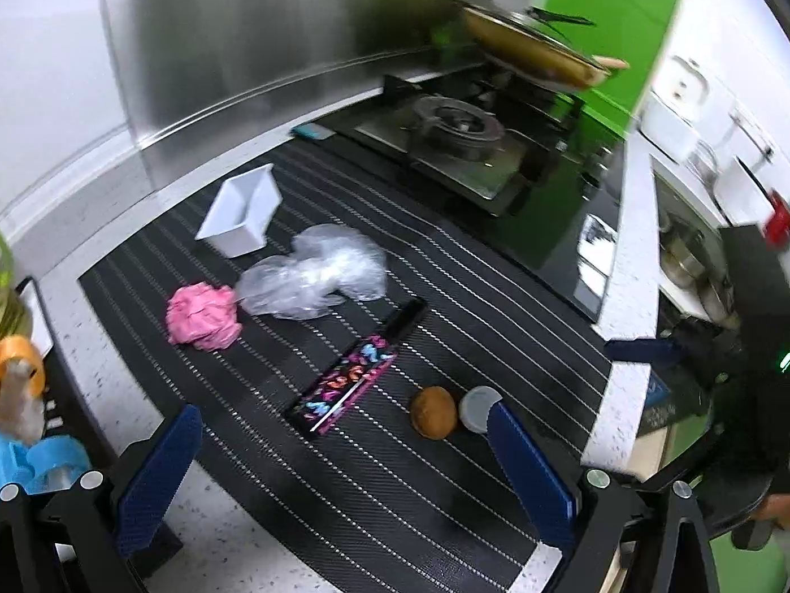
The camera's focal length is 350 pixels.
Hey, how would you shift the pink crumpled wad seen at (203,316) so it ends up where the colourful wrapper seen at (344,385) is? Use the camera's left/right, up/down and forward/back. Measure in millimetres. Positive means right and up and forward. [91, -42, -2]
Would the gripper, opening to 12mm, be wide enough for the colourful wrapper? (yes/no) No.
Determine whether the pale round lid is down or up from the pink crumpled wad in the image. down
Is the pink crumpled wad sitting left or right of the pale round lid in the photo? left
